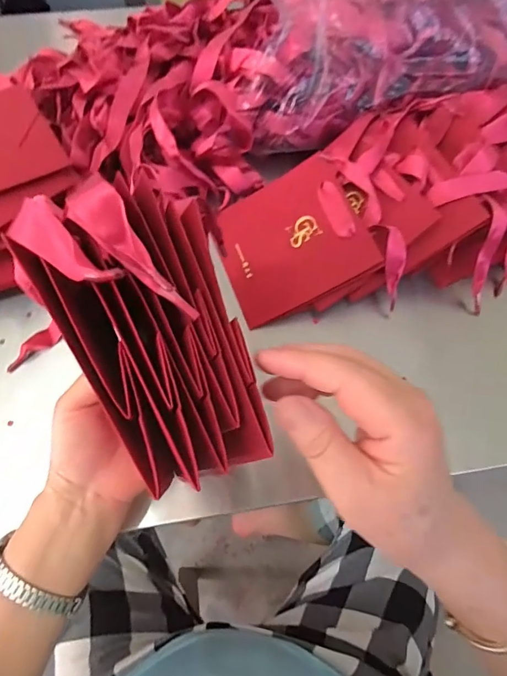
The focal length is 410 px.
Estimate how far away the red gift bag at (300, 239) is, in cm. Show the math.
Edges: (233, 291), (362, 223)
Physical size ≈ 14.5 cm
Size in pixels = √((362 - 233)² + (291 - 223)²) = 146 px
Depth = focal length · physical size / size in pixels = 410 · 14.5 / 146 = 40.7 cm
